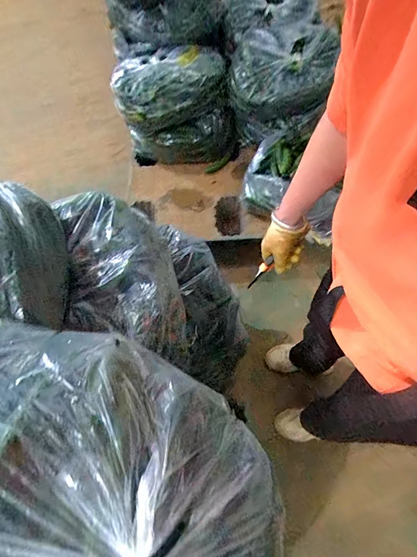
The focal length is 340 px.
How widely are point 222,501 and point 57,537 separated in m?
0.182

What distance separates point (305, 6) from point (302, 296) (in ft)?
4.073

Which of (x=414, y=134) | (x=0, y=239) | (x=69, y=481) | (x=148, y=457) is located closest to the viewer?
(x=414, y=134)

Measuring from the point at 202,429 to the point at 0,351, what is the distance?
0.895 feet

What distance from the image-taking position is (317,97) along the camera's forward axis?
1377mm

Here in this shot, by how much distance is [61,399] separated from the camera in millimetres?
379

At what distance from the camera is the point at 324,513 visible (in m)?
1.057

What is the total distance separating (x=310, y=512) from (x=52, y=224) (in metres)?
1.115

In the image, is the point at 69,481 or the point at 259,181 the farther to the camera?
the point at 259,181

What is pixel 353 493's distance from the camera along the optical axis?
1086mm

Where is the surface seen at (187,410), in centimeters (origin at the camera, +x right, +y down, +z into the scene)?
(-2.9, 17.9, 45.8)

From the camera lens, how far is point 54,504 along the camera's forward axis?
316 millimetres

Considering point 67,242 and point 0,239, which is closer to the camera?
point 0,239

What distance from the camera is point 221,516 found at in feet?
1.279

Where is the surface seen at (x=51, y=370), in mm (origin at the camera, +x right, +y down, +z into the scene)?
(-187, 110, 402)

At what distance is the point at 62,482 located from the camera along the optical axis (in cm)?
32.9

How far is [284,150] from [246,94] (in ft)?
1.038

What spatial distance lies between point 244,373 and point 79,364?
0.907 metres

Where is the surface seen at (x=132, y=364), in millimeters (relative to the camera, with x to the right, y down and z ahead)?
(-107, 121, 473)

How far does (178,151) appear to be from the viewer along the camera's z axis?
1524 millimetres

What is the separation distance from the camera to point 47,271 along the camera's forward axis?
1.912ft

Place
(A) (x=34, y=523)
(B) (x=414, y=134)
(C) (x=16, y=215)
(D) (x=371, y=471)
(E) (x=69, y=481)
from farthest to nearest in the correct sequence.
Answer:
(D) (x=371, y=471) > (C) (x=16, y=215) > (E) (x=69, y=481) > (A) (x=34, y=523) > (B) (x=414, y=134)
